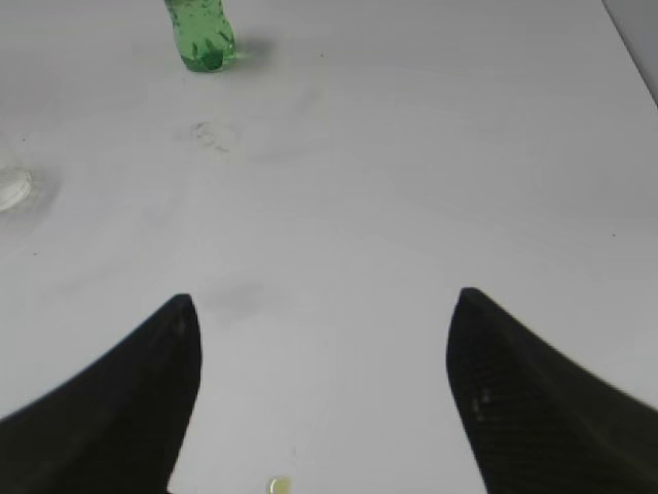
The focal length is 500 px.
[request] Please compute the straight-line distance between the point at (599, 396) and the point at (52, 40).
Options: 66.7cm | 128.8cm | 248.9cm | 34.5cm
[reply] 66.7cm
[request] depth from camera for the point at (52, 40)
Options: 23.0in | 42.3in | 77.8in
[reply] 23.0in
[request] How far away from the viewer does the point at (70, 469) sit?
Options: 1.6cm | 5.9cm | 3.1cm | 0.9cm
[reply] 5.9cm
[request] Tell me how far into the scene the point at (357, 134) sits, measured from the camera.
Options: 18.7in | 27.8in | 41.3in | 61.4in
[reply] 18.7in
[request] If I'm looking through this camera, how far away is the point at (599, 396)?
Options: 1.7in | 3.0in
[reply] 3.0in
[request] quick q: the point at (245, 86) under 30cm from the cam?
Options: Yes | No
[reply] No
